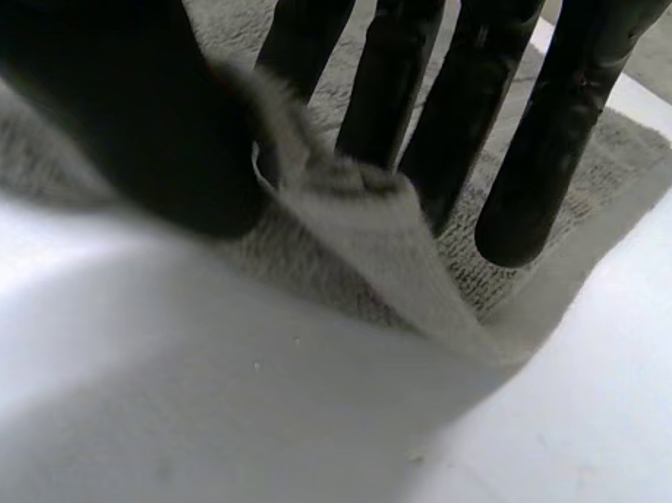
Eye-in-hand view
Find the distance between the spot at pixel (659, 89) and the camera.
22.0 inches.

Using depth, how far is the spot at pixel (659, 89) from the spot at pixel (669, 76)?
0.6 inches.

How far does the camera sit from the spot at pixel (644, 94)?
21.4 inches.

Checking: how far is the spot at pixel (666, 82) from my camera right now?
21.8 inches.

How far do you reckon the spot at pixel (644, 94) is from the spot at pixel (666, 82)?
1.2 inches.

